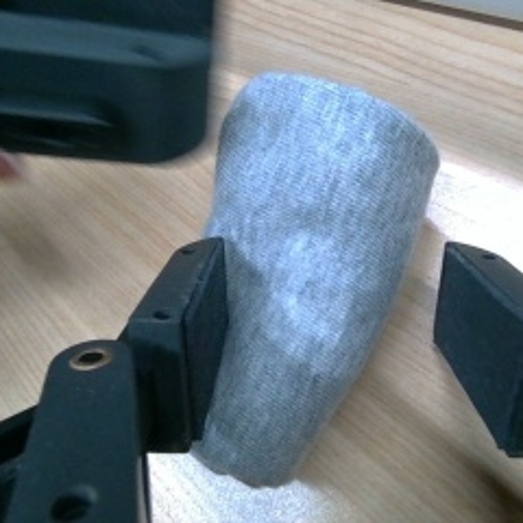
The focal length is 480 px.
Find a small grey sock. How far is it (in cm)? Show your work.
Pixel: (327, 160)
Opposite edges: (236, 475), (346, 88)
Apparent size = √((346 - 236)² + (475 - 88)²) = 402 px
Actual size ≈ 7.4 cm
Distance from the camera = focal length × actual size / apparent size = 480 × 7.4 / 402 = 8.8 cm
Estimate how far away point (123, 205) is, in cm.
16.2
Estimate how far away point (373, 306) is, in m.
0.086
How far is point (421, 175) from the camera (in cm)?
9.0
